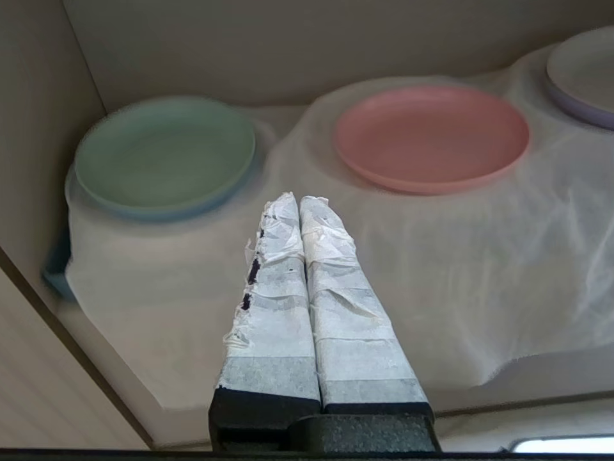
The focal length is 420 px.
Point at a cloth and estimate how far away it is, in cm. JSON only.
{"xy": [517, 267], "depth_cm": 40.7}
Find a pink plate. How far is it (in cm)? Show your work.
Pixel: (432, 139)
Edges: (334, 140), (527, 140)
Size in pixels = 527 - 334 = 193 px
Physical size ~ 19.2 cm
Depth = focal length * physical size / size in pixels = 420 * 19.2 / 193 = 41.8 cm
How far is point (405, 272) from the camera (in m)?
0.41
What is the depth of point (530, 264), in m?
0.41
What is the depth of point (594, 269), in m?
0.41
